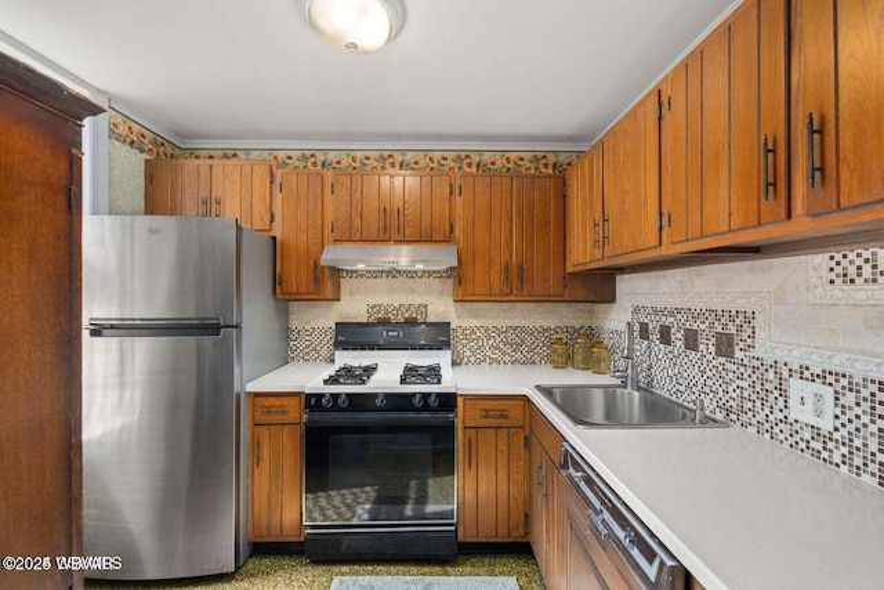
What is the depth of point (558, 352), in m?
2.797
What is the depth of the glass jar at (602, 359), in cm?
261.5
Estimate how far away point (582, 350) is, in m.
2.773
